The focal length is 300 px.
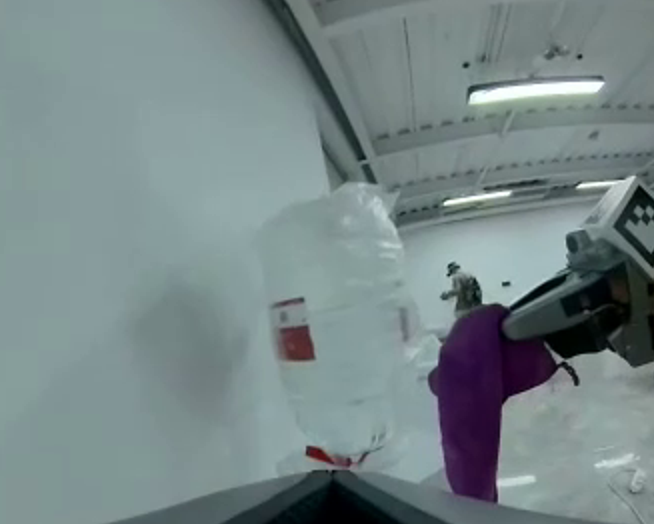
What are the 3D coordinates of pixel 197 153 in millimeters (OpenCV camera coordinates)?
(-288, -251, 647)

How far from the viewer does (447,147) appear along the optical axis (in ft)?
10.694

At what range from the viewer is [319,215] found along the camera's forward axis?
550 millimetres

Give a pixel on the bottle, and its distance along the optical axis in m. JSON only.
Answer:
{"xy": [333, 329], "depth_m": 0.500}

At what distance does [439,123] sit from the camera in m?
3.036

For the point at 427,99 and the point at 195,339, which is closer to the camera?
the point at 195,339

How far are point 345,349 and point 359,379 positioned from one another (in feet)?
0.187

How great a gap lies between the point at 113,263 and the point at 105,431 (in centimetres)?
23.9

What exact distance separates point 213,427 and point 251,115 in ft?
2.976

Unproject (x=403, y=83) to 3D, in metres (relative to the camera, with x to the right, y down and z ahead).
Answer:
(0.641, -1.565, 2.464)

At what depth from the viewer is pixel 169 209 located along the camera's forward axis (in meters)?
0.535

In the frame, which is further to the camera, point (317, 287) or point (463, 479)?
point (317, 287)

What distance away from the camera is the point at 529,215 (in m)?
4.912

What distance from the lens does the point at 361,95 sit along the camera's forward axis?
8.509ft

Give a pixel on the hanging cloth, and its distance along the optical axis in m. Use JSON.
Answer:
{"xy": [475, 405], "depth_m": 0.242}

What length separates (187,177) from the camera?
1.971ft

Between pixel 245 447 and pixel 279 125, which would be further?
pixel 279 125

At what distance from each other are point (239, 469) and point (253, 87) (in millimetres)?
1157

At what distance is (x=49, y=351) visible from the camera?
10.70 inches
